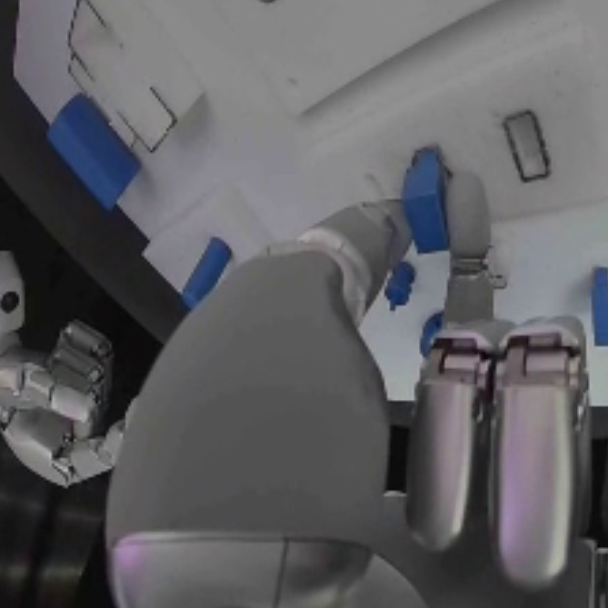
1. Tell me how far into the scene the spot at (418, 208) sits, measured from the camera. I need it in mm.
116 millimetres
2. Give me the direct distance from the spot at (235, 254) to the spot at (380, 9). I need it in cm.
15.9 centimetres
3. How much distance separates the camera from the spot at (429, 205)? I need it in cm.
11.4 centimetres
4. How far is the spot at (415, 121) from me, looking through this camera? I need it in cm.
11.9 centimetres
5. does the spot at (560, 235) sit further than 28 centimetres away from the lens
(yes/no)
no
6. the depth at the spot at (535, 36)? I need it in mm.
82 millimetres
